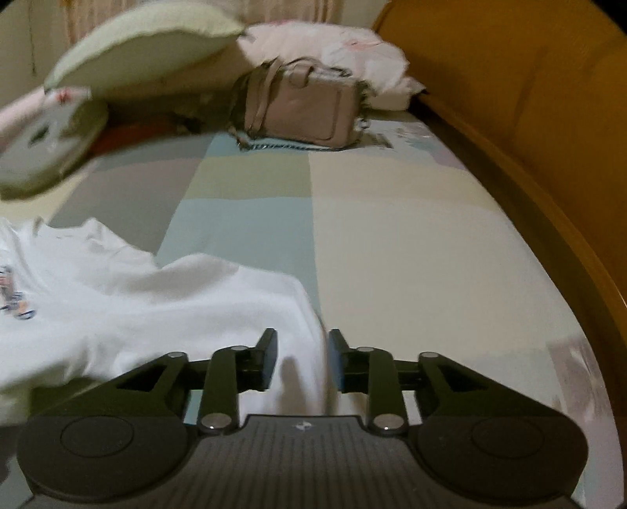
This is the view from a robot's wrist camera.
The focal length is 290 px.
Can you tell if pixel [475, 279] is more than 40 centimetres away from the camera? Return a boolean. false
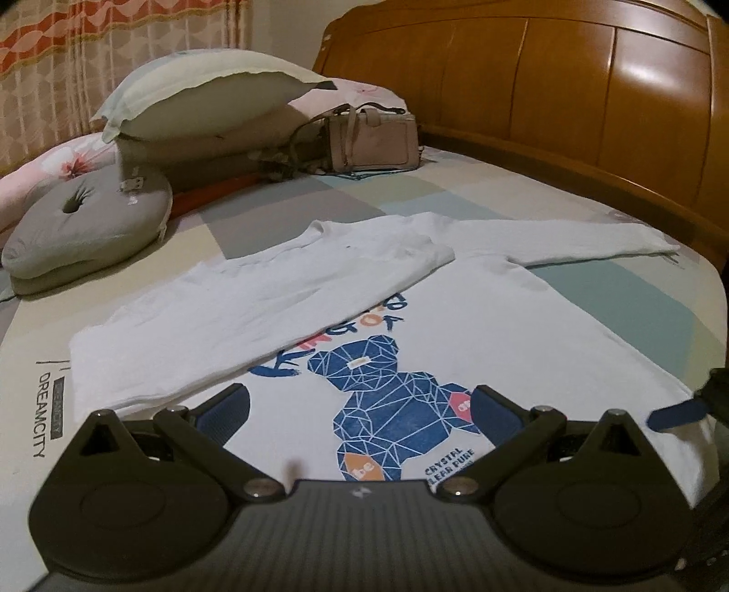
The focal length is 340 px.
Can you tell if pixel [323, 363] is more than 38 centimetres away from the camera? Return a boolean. false
